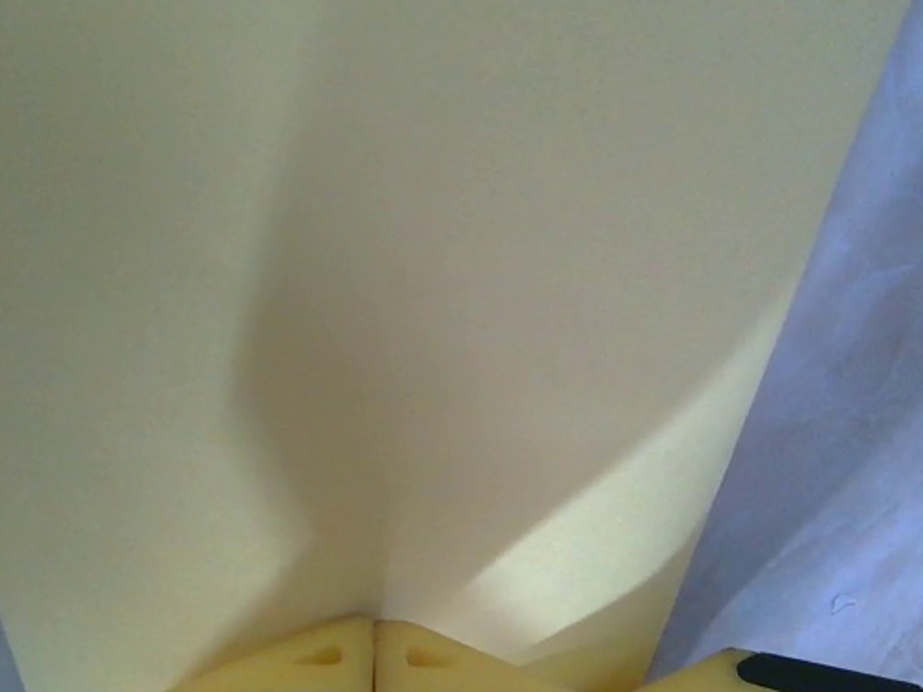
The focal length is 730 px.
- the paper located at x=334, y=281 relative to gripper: left by 0 centimetres, up by 5 centimetres and back by 0 centimetres
